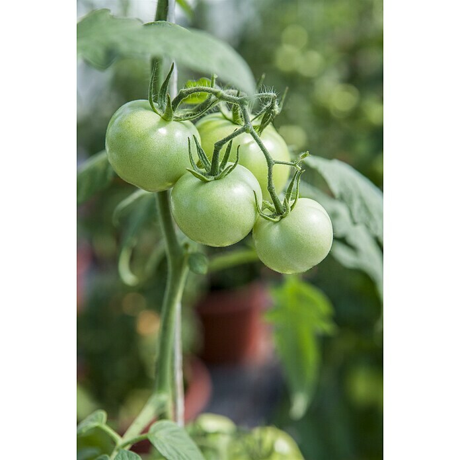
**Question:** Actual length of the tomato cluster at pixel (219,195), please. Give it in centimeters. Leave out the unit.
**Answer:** 15.3

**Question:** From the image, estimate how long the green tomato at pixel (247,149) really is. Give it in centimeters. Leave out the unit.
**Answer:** 6.8

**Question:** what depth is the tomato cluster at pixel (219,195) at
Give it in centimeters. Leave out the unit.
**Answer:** 48.8

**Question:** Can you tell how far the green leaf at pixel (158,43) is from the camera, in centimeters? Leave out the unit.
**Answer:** 43.3

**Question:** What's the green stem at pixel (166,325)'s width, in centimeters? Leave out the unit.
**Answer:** 1.0

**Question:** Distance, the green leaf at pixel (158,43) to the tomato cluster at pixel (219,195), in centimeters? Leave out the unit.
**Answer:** 10.0

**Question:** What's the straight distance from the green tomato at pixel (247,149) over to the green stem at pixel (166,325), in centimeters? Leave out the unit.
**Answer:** 16.3

